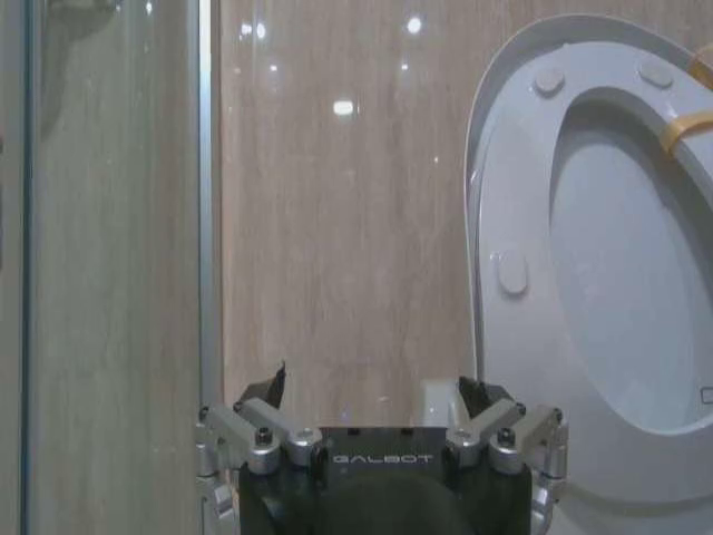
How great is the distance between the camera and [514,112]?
457 millimetres

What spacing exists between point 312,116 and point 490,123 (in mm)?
391

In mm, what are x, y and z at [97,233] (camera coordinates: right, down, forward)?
(-496, -60, 692)

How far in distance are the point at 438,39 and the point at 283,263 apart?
1.550ft

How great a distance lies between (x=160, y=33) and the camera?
711 millimetres

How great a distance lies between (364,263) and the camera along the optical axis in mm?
721

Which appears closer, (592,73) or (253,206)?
(592,73)

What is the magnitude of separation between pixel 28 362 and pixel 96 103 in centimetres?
55.1

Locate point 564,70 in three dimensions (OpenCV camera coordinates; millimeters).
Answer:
(269, -199, 467)

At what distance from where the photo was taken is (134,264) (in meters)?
0.698

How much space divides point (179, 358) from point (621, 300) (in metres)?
0.693

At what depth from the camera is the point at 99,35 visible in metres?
0.716

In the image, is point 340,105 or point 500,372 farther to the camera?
point 340,105

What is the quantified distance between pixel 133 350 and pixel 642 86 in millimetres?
879

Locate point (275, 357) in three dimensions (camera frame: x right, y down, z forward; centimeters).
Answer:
(-15.7, 11.7, 69.5)

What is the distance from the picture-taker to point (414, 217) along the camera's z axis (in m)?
0.733

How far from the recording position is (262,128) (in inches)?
28.80

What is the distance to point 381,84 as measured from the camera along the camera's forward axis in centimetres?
74.6

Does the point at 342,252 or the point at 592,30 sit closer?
the point at 592,30

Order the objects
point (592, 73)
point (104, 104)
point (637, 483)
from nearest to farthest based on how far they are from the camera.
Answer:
1. point (637, 483)
2. point (592, 73)
3. point (104, 104)

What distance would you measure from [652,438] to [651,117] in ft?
0.980

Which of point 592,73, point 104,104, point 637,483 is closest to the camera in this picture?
point 637,483

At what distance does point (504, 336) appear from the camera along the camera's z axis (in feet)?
1.239
